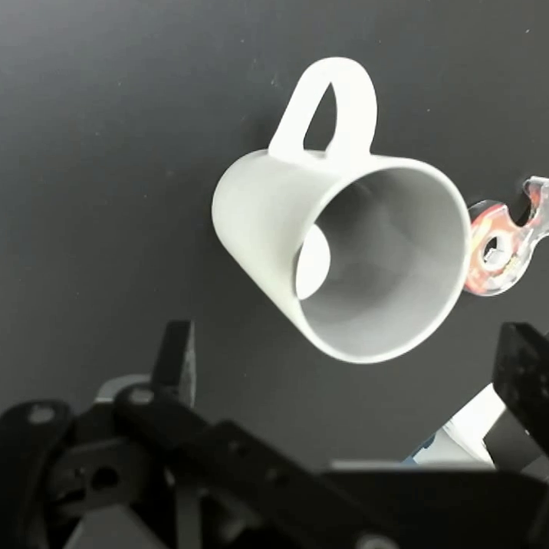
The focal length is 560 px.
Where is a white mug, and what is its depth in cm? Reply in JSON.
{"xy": [340, 220], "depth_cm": 31.8}
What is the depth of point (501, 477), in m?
0.095
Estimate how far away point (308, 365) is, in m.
0.388
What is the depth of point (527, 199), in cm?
40.7
